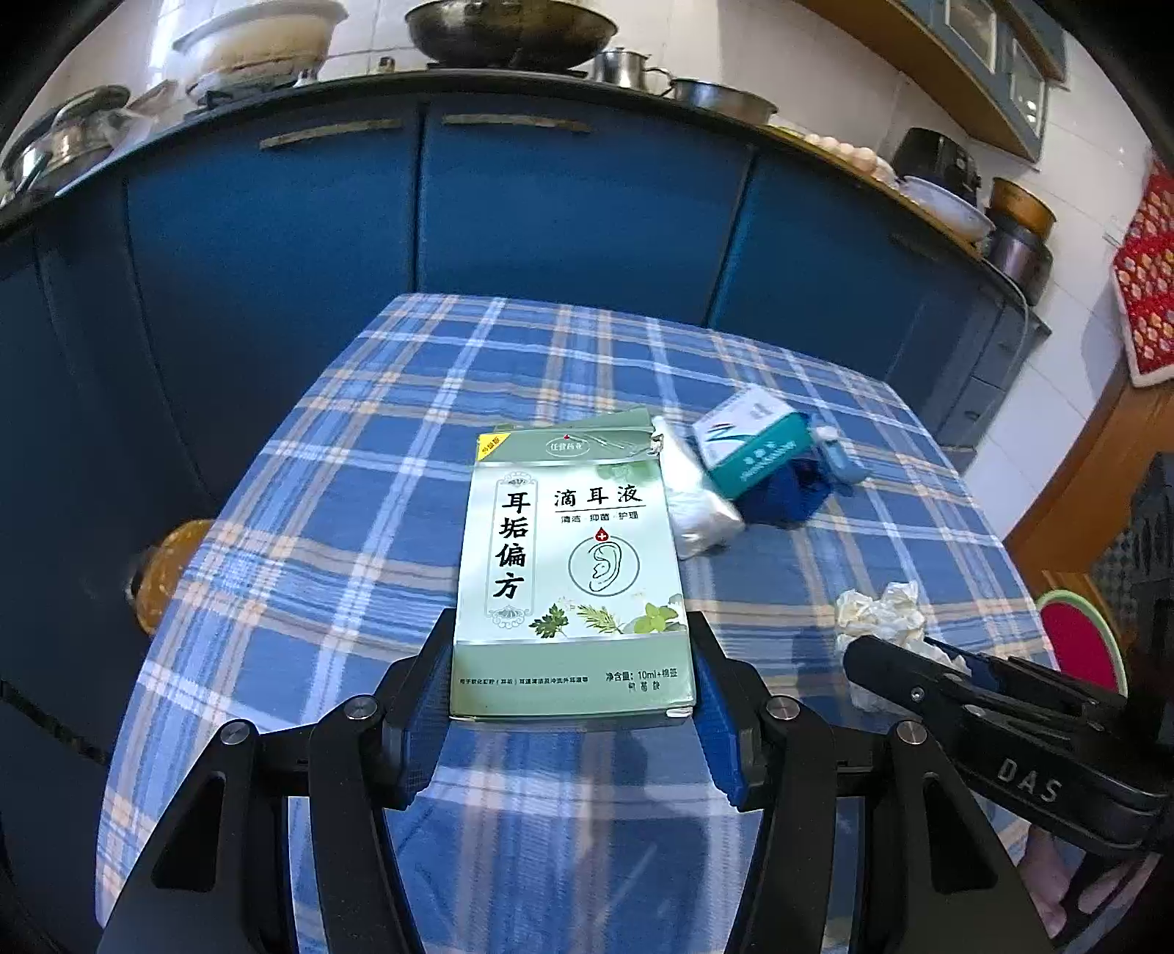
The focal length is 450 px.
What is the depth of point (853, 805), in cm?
12.9
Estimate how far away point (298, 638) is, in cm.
15.5
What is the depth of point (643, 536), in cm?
11.7
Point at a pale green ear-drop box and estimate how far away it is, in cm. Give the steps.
Location: (569, 557)
Edges: (459, 563), (679, 563)
Span in the image = 679 − 459 = 220 px
Actual span ≈ 5.6 cm
Distance = focal length × actual span / span in the image = 450 × 5.6 / 220 = 11.5 cm
